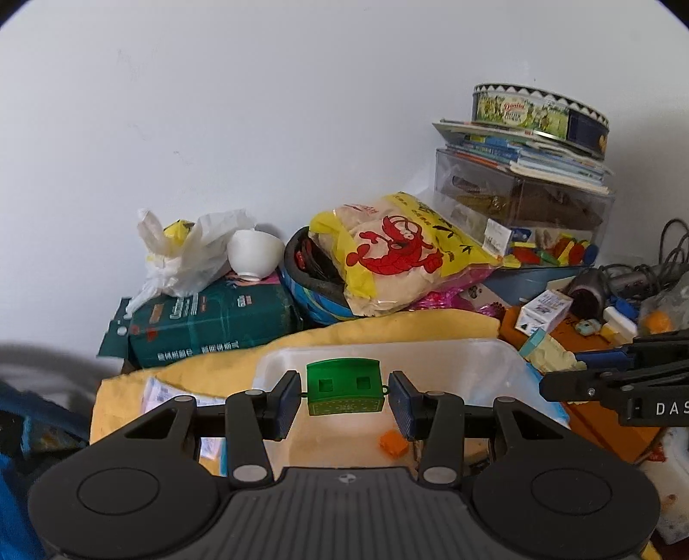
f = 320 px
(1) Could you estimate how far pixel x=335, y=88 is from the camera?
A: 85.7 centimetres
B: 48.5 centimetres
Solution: B
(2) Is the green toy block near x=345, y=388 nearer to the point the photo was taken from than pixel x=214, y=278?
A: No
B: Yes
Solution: B
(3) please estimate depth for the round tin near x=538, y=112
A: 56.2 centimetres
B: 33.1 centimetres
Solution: B
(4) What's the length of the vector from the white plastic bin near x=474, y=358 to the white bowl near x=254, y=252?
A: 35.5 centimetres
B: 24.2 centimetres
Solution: A
